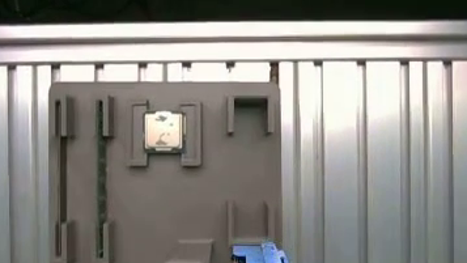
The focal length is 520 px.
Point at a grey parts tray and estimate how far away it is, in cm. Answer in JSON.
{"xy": [165, 168], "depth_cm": 46.2}
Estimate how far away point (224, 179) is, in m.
0.464
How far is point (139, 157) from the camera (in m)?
0.454
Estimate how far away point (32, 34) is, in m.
0.469
